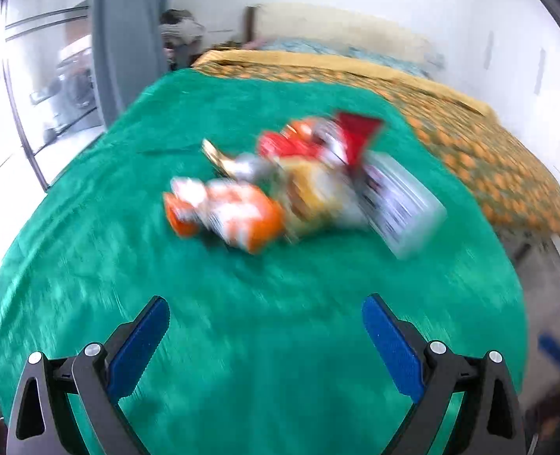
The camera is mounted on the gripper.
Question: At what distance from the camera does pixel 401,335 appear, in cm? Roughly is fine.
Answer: 7cm

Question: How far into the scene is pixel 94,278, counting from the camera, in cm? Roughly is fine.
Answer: 16cm

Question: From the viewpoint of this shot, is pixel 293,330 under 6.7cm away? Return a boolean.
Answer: false

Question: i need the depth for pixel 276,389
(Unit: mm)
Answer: 121mm

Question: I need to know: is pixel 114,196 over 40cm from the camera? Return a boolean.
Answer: false

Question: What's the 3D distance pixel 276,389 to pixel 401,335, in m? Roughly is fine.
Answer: 0.09m

